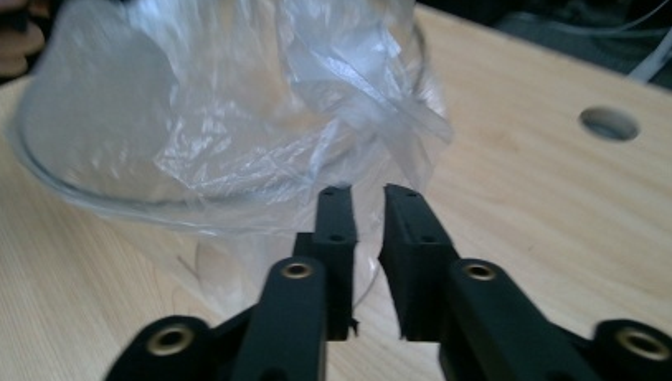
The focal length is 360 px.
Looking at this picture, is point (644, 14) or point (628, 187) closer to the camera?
point (628, 187)

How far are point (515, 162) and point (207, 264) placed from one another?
270mm

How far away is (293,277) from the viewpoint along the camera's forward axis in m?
0.064

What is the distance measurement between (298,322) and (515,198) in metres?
0.281

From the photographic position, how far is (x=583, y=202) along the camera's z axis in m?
0.283

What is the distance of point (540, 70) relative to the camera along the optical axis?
0.398 metres

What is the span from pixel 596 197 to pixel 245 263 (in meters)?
0.280

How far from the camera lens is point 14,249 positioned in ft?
0.940

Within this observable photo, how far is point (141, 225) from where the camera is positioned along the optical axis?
0.965ft

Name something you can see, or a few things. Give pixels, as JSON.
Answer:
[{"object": "bag", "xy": [400, 147]}]

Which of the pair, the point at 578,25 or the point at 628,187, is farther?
the point at 578,25

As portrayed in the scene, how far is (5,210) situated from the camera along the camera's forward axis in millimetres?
314

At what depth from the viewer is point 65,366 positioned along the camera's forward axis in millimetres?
227

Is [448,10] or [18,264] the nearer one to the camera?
[18,264]

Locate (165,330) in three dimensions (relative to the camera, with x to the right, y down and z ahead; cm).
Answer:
(-2.6, 2.1, 5.4)

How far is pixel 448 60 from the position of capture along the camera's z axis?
0.420m

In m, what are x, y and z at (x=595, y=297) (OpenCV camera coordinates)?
(0.171, 0.071, 0.235)

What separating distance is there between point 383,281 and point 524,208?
129 mm
